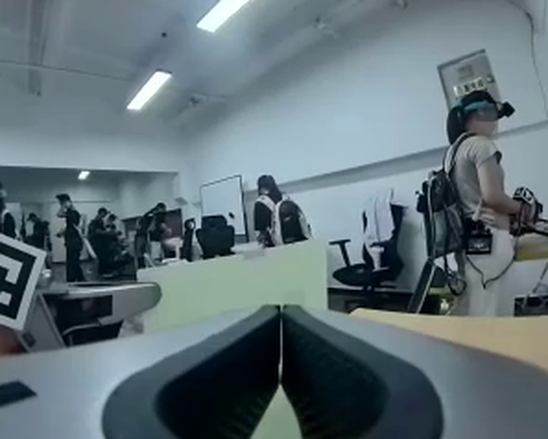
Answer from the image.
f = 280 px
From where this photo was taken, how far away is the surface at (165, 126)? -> Depth: 16.9 feet.
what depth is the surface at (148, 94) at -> Looks like 11.1 feet.
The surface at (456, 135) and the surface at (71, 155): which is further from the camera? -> I'd go with the surface at (71, 155).
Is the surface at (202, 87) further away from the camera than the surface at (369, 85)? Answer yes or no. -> Yes
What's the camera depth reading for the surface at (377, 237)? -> It's roughly 8.8 feet from the lens.
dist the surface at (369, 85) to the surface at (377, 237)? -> About 5.2 feet, straight-line.
